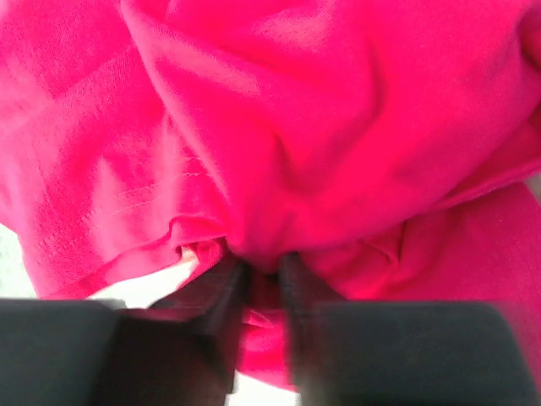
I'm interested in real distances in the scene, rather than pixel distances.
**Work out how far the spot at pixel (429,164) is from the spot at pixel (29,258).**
A straight line from the spot at pixel (429,164) to the spot at pixel (29,258) would be 0.161 meters long.

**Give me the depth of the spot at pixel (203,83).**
The distance from the camera to the spot at pixel (203,83) is 0.106 meters.

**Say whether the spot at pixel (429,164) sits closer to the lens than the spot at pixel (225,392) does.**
no

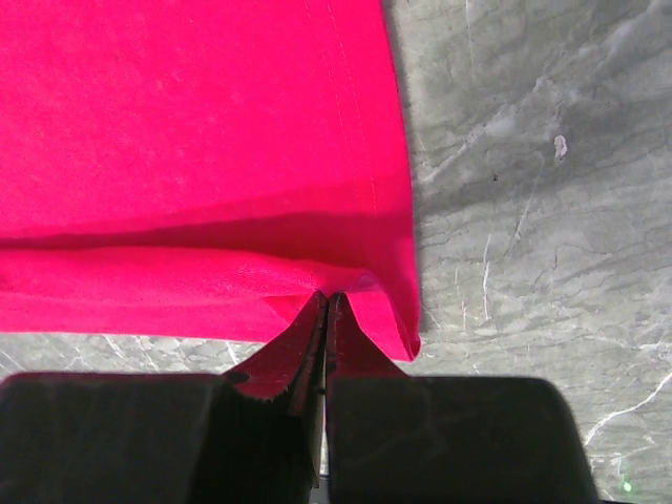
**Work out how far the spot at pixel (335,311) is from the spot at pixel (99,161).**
A straight line from the spot at pixel (335,311) to the spot at pixel (99,161) would be 0.128 meters long.

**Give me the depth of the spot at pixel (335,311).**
The distance from the camera to the spot at pixel (335,311) is 0.121 meters.

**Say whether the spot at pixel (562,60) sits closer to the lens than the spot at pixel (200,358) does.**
yes

